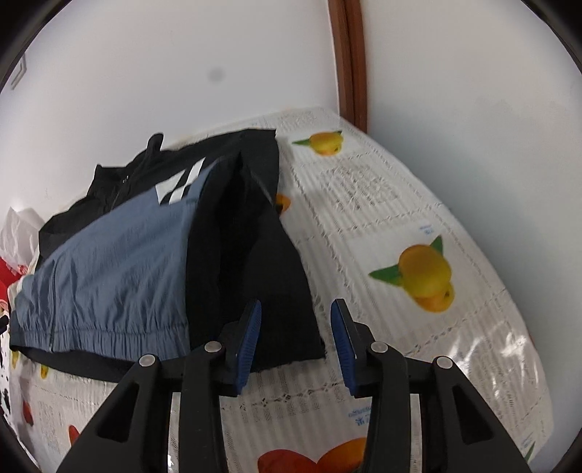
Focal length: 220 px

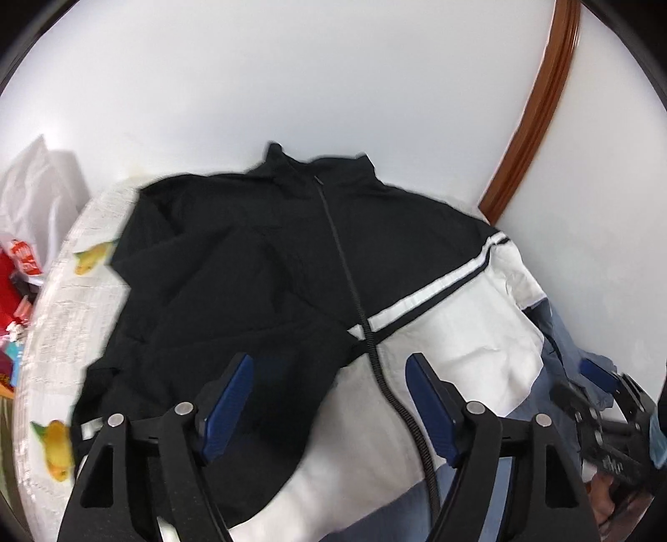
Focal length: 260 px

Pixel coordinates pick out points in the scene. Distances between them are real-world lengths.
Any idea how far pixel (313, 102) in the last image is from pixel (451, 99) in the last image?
About 11.7 inches
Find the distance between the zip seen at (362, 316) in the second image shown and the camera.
About 10.7 inches
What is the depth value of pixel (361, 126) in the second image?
About 16.4 inches
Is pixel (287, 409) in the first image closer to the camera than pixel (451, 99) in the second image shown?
Yes
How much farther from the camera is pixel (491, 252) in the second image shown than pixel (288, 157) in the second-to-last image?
4.0 inches
